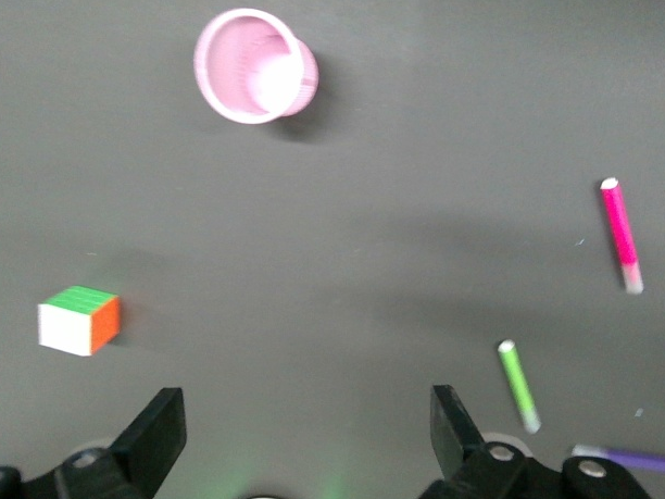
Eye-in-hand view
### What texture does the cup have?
The cup has a ribbed texture.

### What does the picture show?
A pink cup, a multicoloured cube and three marker-like sticks in pink, green and purple lie on a grey surface, with black gripper parts at the bottom edge.

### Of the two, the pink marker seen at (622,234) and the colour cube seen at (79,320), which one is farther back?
colour cube

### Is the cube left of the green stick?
Yes, the cube is to the left of the green stick.

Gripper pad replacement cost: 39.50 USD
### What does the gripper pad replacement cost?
The gripper pad replacement costs 39.50 USD.

